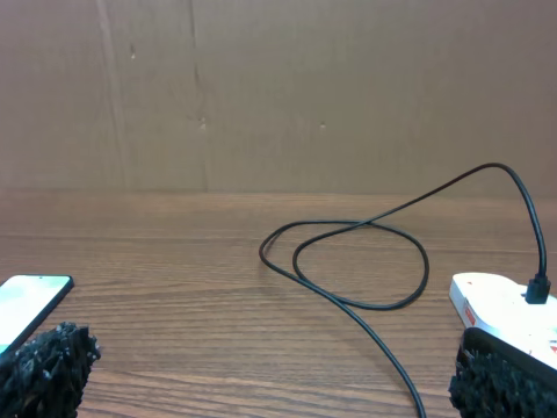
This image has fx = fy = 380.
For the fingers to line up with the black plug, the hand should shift 20.5 centimeters to the right.
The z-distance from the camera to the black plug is 29.2 centimeters.
